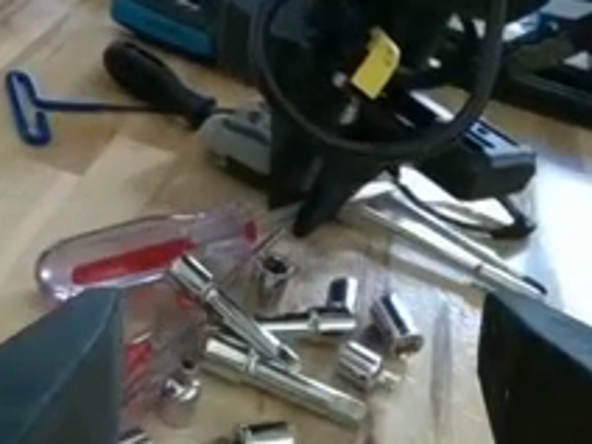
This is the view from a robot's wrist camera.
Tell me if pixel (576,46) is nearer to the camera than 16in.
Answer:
nope
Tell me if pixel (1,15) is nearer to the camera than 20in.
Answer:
nope
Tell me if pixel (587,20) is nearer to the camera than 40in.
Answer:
yep
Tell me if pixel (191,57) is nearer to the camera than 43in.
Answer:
yep
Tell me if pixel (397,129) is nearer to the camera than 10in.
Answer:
nope
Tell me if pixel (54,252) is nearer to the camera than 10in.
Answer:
nope
